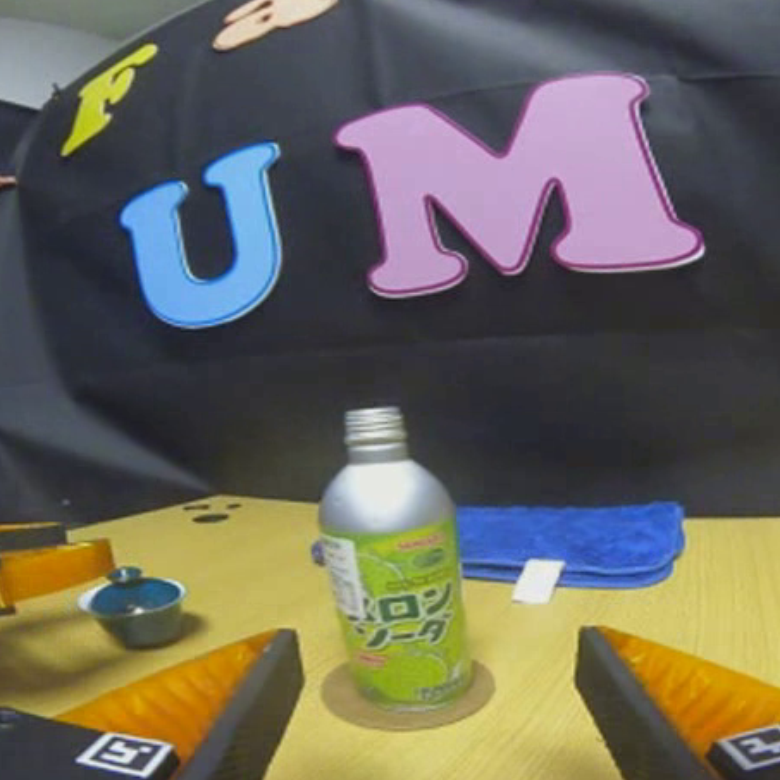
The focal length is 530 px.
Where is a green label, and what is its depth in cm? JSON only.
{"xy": [391, 581], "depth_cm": 22.0}
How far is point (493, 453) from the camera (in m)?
0.579
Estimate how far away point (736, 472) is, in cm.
47.9
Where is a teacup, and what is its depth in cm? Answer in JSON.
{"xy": [136, 605], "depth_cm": 31.5}
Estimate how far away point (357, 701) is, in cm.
25.8
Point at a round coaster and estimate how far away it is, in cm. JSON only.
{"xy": [412, 718], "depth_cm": 23.9}
